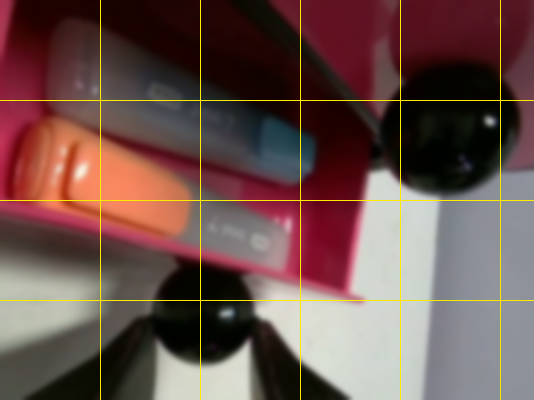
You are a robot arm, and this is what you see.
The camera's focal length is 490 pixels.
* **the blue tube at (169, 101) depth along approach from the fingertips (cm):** 3.7
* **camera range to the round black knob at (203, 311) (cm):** 13.4
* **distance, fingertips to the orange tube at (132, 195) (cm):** 4.8
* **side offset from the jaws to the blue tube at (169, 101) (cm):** left by 0.9
